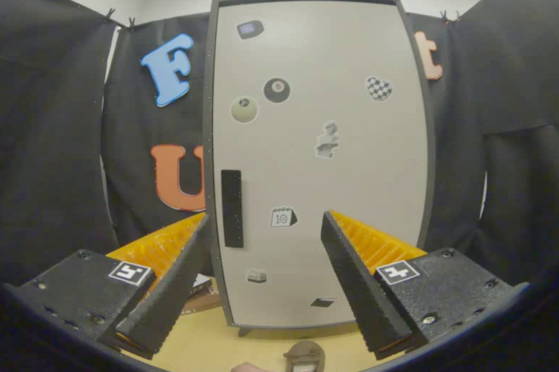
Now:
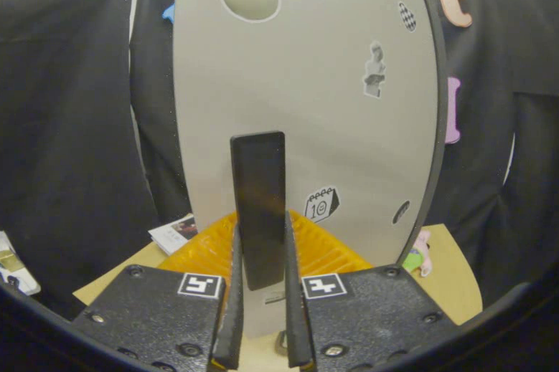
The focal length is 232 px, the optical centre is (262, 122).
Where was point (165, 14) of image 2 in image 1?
[143, 61]
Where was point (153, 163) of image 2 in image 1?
[118, 205]
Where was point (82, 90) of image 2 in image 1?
[58, 125]
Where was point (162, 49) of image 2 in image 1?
[134, 97]
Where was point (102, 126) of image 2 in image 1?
[73, 163]
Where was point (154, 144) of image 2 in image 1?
[120, 187]
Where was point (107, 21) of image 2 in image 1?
[88, 61]
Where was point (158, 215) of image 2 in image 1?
hidden
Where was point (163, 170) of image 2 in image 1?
[127, 212]
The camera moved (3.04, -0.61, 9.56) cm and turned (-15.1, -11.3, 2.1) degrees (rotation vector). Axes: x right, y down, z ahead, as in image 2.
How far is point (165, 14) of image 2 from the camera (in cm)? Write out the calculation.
Same point in image 1: (143, 61)
Lens distortion: too large to triangulate
Depth ≈ 96.7 cm
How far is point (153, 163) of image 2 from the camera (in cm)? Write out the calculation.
Same point in image 1: (118, 205)
Lens distortion: too large to triangulate
Depth ≈ 103.5 cm
